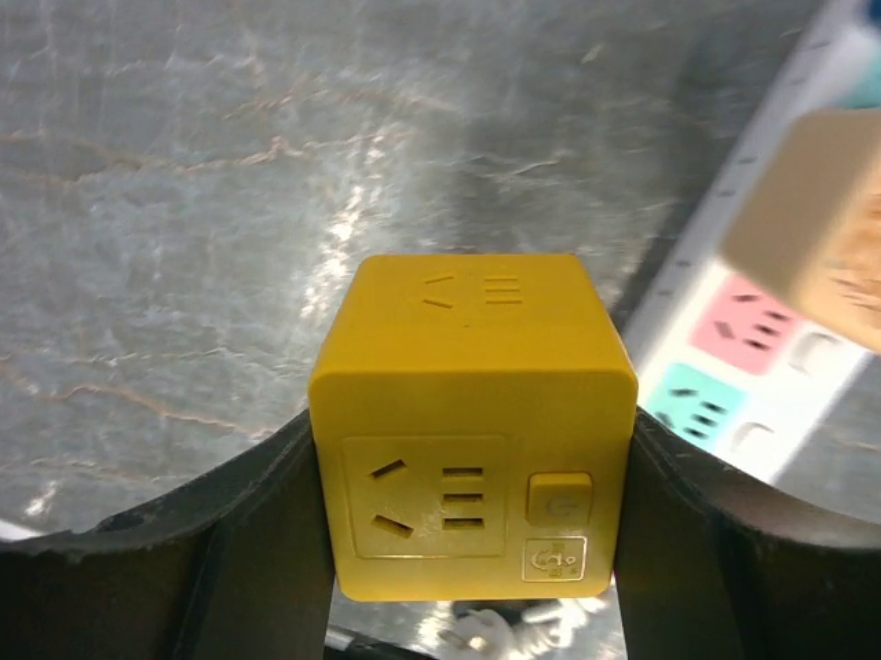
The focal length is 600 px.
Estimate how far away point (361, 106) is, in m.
0.219
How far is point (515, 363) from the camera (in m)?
0.101
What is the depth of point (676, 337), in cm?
21.8
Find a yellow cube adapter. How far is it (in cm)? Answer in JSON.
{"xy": [471, 391], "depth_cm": 10.0}
